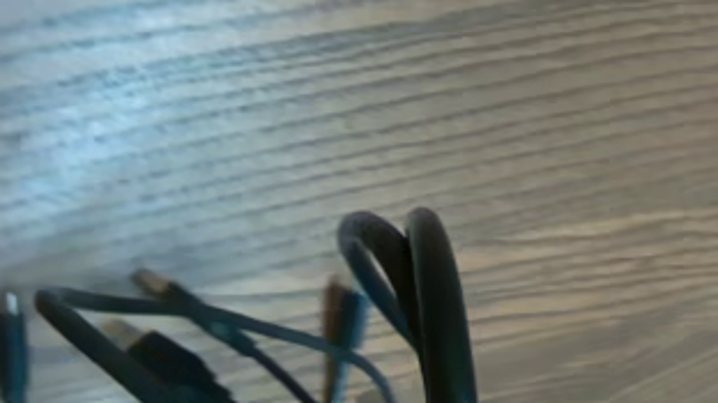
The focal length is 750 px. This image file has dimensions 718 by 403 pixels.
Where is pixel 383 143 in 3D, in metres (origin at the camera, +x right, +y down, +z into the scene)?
(0.011, -0.024, 0.312)

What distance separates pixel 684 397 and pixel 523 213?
0.154 metres

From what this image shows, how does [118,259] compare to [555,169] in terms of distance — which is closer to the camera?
[118,259]

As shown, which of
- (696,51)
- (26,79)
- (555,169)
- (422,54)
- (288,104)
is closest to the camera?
(26,79)

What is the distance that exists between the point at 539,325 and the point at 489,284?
0.120ft

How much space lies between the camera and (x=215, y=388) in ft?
0.939

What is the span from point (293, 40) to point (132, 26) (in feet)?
0.189

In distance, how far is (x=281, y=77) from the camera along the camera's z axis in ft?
0.965

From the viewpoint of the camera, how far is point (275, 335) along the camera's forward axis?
0.295 meters

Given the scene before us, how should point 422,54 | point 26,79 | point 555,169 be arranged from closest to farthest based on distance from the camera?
point 26,79
point 422,54
point 555,169

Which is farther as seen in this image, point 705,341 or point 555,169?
point 705,341

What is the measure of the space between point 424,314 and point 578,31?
0.976 ft

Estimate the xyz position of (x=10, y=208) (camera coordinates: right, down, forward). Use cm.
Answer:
(-11.1, 0.3, 25.8)

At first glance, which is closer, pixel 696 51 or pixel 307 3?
pixel 307 3

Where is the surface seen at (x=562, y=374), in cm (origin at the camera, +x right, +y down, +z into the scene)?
(10.0, 8.5, 35.5)

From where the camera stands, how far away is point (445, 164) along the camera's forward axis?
1.066 feet

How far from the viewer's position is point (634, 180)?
14.64 inches

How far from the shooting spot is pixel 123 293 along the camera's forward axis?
0.272 m

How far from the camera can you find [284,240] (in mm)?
296

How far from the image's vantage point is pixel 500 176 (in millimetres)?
337

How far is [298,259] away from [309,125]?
0.171ft

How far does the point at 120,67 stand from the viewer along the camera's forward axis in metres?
0.271

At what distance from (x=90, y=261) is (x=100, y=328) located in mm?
23
